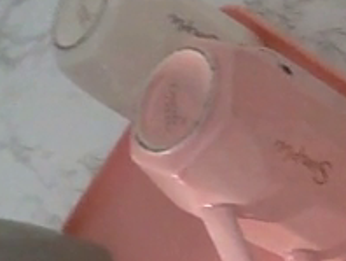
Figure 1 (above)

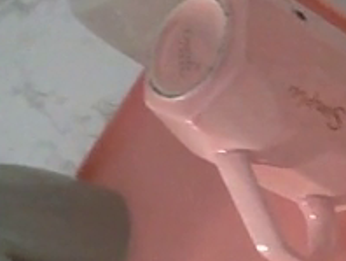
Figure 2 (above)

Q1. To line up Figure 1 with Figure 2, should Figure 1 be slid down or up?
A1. up

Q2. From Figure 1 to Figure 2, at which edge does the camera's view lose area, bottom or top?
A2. top

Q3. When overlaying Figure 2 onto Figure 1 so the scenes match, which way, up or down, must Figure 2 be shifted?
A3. down

